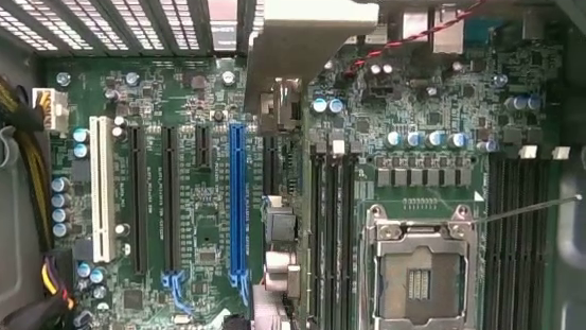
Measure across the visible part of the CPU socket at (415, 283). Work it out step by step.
Physical size ≈ 7.4 cm
Edges: (361, 283), (474, 283)
Size in the image = 474 - 361 = 113 px
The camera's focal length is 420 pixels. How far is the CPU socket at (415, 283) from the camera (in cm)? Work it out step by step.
Distance = focal length * physical size / size in the image = 420 * 7.4 / 113 = 27.5 cm
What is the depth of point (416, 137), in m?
0.253
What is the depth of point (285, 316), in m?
0.132
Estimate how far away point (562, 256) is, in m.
0.266
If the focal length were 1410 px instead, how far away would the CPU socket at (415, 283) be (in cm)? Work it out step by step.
Distance = focal length * physical size / size in the image = 1410 * 7.4 / 113 = 92.3 cm
